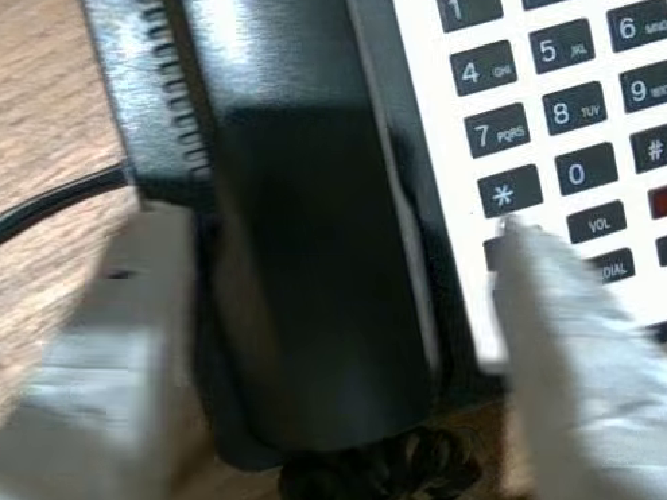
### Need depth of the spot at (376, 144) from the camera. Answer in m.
0.187 m.

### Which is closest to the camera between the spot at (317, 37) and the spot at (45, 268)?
The spot at (317, 37).

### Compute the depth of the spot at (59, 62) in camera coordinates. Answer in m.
0.247 m.

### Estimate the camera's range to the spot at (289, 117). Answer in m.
0.183 m.

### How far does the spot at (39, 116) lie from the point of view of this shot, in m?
0.246 m.

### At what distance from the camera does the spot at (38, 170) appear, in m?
0.246 m.

